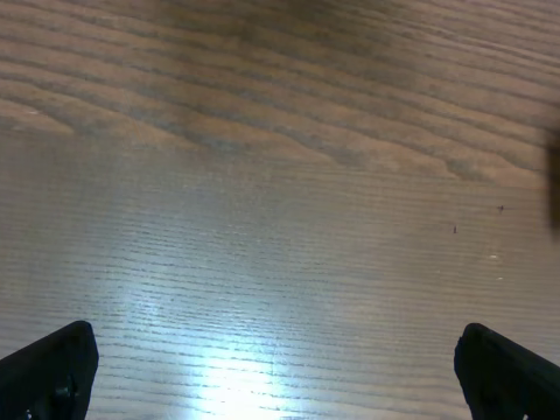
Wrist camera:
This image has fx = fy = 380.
(1) is point column 515, row 299 further away than 20 cm from cam
Solution: Yes.
(2) please estimate depth for point column 364, row 21
Solution: Approximately 24.0 cm.
(3) What's the as-the-crow-flies distance from point column 466, row 159 to point column 375, row 184?
Solution: Approximately 6.8 cm.
(4) In this picture, how far from the camera is point column 466, row 159?
Solution: Approximately 26.3 cm.
(5) Which of point column 438, row 348 or point column 176, row 165 is the shorter distance from the camera?
Solution: Point column 176, row 165.
(6) Distance of point column 198, row 385 from the lens?
Solution: Approximately 25.5 cm.
